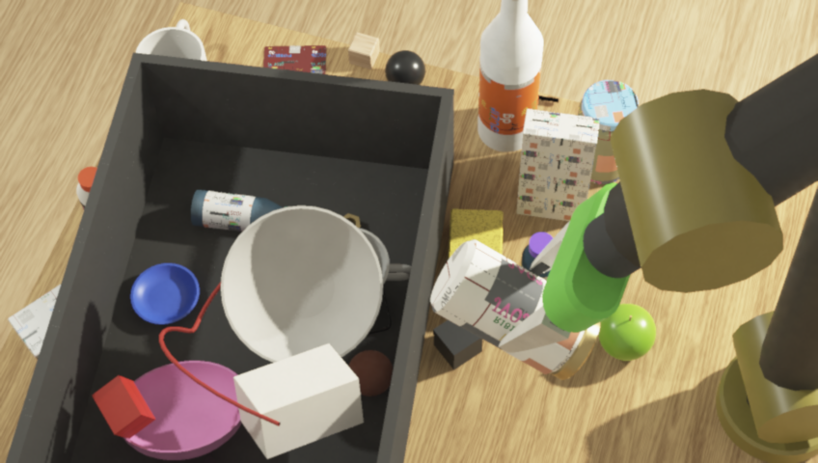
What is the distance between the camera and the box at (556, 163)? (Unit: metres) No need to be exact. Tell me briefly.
In camera coordinates, the box at (556, 163) has a depth of 1.7 m.
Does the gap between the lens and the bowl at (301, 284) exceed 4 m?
No.
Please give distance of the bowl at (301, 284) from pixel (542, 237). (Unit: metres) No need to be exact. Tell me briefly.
The bowl at (301, 284) and pixel (542, 237) are 0.3 m apart.
